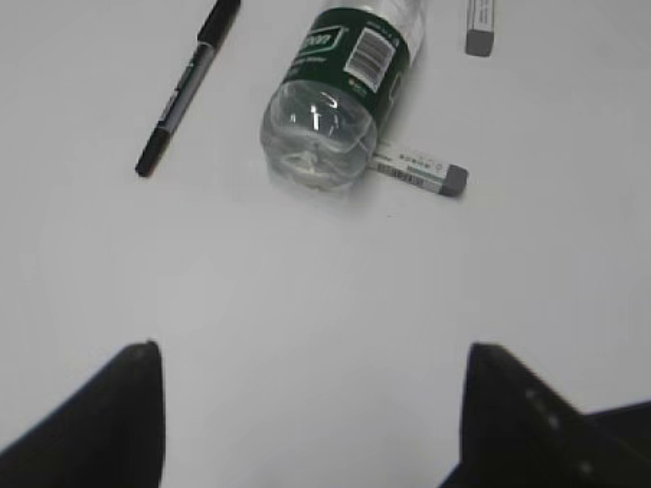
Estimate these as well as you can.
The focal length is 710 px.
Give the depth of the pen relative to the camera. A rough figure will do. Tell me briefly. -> The camera is separated from the pen by 40 cm.
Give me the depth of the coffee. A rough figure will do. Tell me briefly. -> I can't spot any coffee.
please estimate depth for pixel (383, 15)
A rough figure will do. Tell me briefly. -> Looking through the camera, pixel (383, 15) is about 37 cm away.
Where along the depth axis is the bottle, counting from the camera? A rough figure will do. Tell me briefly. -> The bottle lies at roughly 34 cm from the camera.
